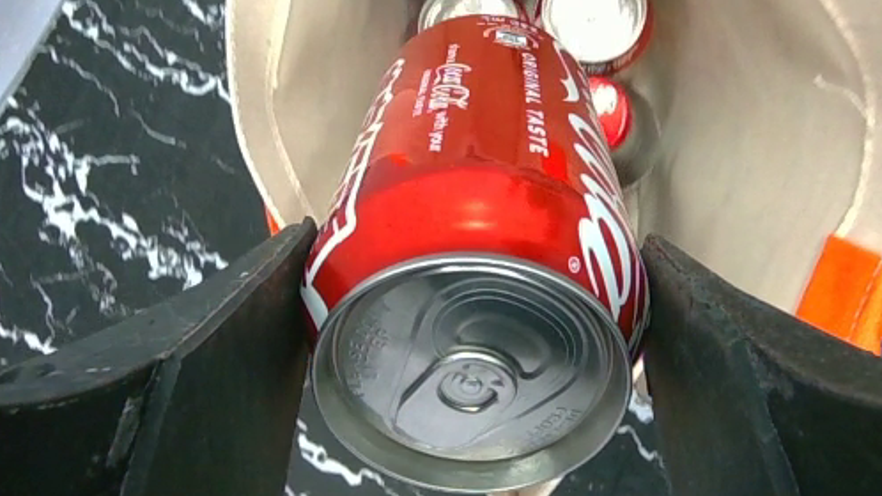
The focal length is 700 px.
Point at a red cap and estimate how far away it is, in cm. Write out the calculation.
Position in the image: (610, 98)
Endpoints: (603, 79), (623, 141)
Size in pixels = √((623 − 603)² + (141 − 79)²) = 65 px
Physical size ≈ 3.3 cm
Depth = focal length × physical size ÷ size in pixels = 700 × 3.3 ÷ 65 = 35.5 cm
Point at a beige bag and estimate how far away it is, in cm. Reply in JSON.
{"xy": [783, 85], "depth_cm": 30.0}
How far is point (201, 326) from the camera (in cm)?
8.9
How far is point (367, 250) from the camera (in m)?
0.11
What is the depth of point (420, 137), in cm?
12.3
